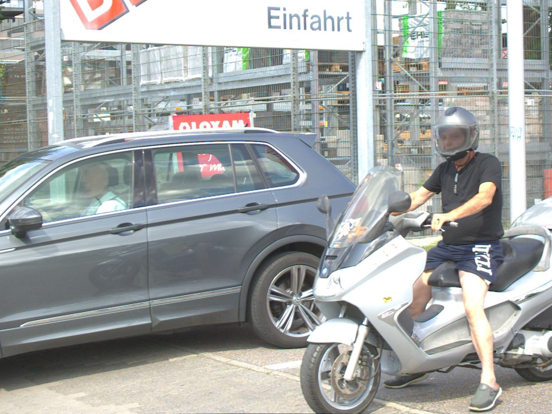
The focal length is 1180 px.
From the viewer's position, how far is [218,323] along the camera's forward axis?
835 centimetres

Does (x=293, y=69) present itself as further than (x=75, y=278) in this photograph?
Yes

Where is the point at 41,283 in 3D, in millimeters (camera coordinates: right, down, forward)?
(-1540, 498, 7743)

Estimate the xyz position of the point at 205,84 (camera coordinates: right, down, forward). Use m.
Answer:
(-1.16, -2.00, 19.38)

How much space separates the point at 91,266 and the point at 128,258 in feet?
0.88

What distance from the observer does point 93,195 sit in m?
9.42

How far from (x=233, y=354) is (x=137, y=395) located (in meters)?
1.19

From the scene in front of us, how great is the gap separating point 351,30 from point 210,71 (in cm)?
478

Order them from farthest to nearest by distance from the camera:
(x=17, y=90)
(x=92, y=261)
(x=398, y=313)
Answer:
1. (x=17, y=90)
2. (x=92, y=261)
3. (x=398, y=313)

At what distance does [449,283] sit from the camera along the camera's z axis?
22.1 feet

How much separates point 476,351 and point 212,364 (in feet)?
7.16

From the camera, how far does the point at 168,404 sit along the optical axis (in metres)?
7.16

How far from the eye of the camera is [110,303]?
791 centimetres

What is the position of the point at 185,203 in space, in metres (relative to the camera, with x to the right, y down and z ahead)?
(-0.63, -0.03, 8.23)

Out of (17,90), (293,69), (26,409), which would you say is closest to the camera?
(26,409)

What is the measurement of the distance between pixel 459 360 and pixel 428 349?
0.72 ft

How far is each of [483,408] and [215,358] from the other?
244 centimetres

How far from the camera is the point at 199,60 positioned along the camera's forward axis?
20.2m

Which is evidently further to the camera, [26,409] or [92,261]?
[92,261]

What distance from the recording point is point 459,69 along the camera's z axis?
1706 cm

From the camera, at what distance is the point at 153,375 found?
26.0 feet

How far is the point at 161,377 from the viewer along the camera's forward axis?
781 centimetres
